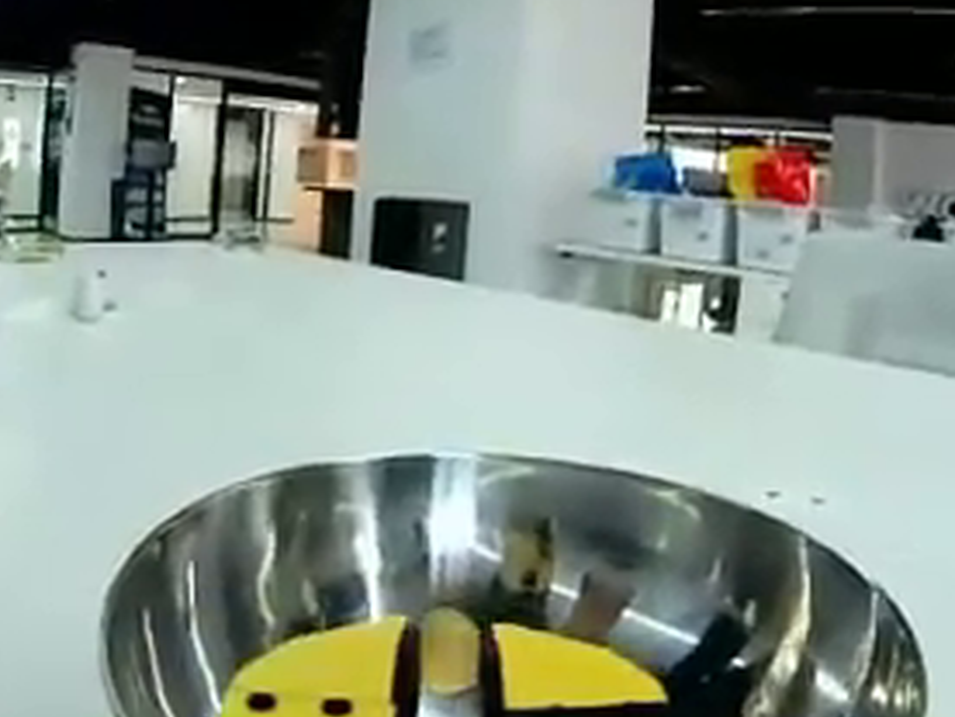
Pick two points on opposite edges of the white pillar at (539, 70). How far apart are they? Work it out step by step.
True size ≈ 136.4 cm
Opposite edges: (368, 56), (648, 79)
Size in the image = √((648 − 368)² + (79 − 56)²) = 281 px
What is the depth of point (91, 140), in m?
5.561
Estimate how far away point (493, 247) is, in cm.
292.4
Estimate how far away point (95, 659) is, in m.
0.234
